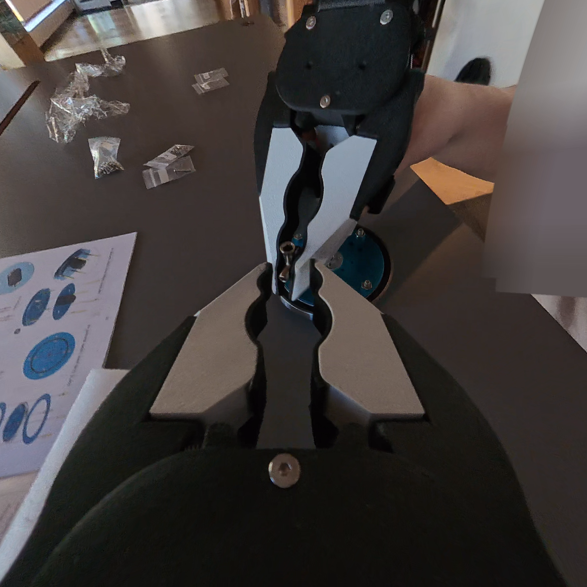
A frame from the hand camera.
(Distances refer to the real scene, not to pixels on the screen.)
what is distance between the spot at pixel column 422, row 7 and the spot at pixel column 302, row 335 159.4 inches
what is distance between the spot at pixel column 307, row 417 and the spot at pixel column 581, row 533 5.6 inches
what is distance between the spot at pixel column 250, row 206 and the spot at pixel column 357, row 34 7.1 inches
